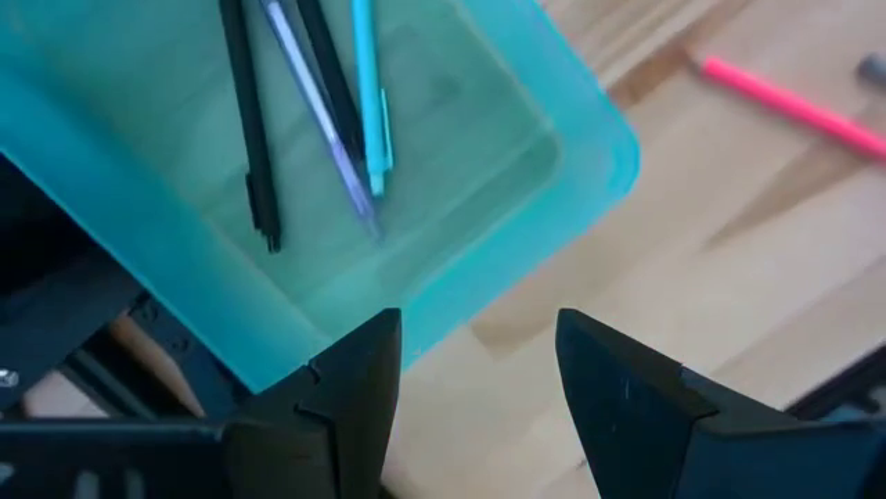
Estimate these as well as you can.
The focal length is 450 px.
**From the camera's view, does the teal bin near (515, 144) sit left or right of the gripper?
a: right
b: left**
a: right

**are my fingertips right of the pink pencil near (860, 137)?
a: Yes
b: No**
b: No

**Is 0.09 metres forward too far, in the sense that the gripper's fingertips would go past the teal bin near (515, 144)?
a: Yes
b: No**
b: No

